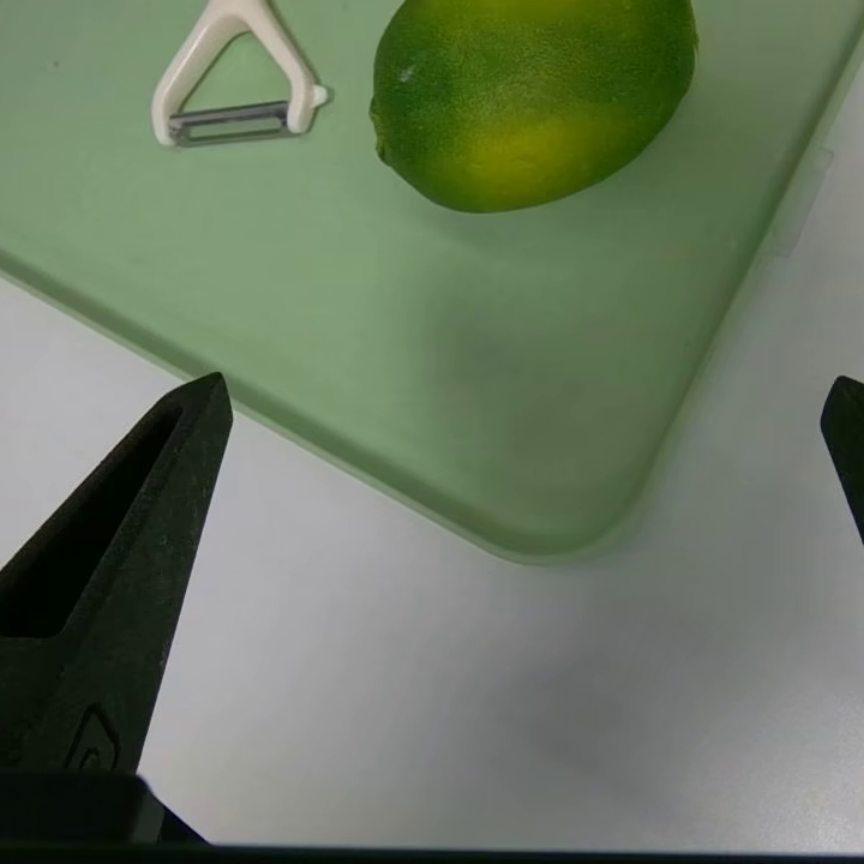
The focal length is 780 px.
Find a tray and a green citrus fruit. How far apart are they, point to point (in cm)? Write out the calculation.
Tray: pixel (468, 349), depth: about 24.3 cm
Green citrus fruit: pixel (532, 88), depth: about 18.0 cm
Gap across the image: about 5.5 cm
Depth gap = 24.3 - 18.0 = 6.3 cm
Total distance = sqrt(gap across the image^2 + depth gap^2) = sqrt(5.5^2 + 6.3^2) = 8.4 cm
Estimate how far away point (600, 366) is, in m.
0.228
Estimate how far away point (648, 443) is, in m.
0.223
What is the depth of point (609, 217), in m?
0.230
